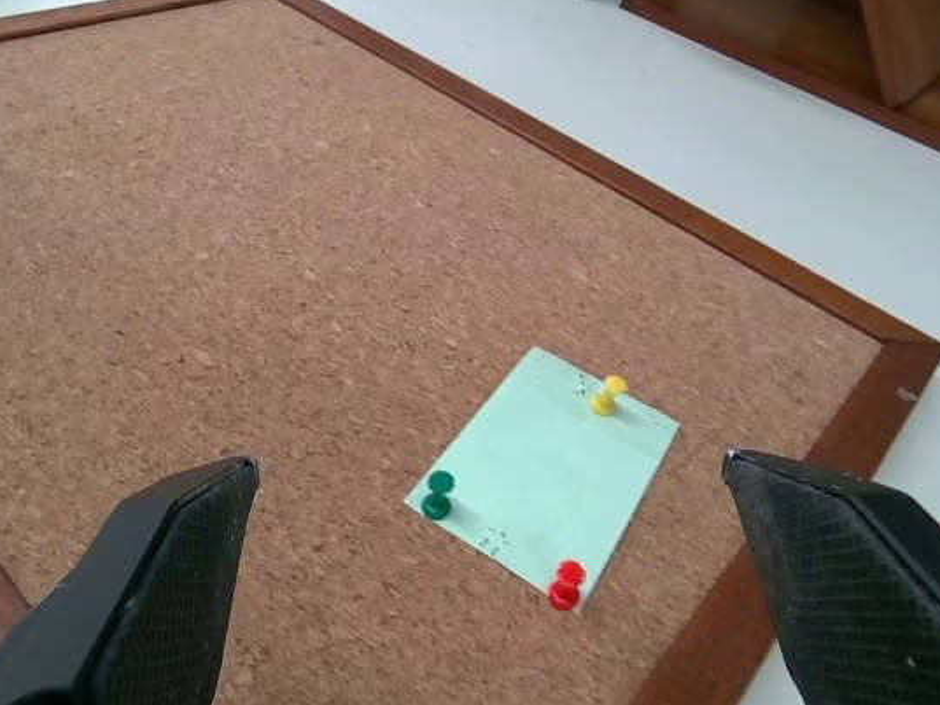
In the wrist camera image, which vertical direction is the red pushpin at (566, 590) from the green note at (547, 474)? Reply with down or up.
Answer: Down
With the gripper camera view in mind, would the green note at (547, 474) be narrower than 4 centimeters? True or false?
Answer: False
